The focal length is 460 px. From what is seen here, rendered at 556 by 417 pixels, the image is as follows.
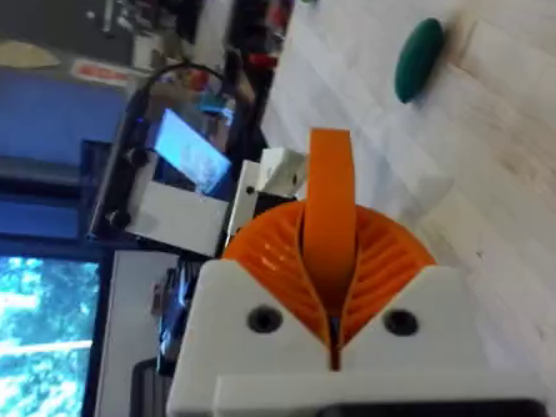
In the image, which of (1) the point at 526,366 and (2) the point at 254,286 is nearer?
(2) the point at 254,286

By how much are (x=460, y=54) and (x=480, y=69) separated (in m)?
0.040

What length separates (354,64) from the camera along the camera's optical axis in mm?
677

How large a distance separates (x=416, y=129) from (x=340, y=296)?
1.329ft

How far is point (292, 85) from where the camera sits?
942mm

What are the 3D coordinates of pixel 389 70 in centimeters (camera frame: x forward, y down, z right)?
(57.7, -17.9, 14.4)

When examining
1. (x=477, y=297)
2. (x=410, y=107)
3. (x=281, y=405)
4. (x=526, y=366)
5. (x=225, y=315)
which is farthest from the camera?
(x=410, y=107)

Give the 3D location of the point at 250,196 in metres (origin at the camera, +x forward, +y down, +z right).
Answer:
(0.442, -0.011, -0.026)

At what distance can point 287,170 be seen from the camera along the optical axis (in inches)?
16.47

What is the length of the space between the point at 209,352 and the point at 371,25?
2.057 ft

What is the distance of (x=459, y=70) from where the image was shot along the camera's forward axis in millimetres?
446

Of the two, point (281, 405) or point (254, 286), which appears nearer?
point (281, 405)

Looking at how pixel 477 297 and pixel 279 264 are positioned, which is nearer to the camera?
pixel 279 264

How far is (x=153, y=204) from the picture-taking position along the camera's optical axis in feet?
1.518

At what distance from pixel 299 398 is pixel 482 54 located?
1.378ft

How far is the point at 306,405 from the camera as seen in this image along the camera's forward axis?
0.085 meters

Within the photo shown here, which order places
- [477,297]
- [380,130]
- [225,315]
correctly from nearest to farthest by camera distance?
[225,315], [477,297], [380,130]

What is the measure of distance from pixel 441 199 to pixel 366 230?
12.94 inches

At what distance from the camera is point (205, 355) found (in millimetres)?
105

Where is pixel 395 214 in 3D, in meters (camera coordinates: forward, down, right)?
(0.525, 0.007, 0.138)

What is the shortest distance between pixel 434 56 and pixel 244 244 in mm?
409

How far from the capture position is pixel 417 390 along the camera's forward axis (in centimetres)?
8.7

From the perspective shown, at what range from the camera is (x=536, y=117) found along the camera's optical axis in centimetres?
34.8
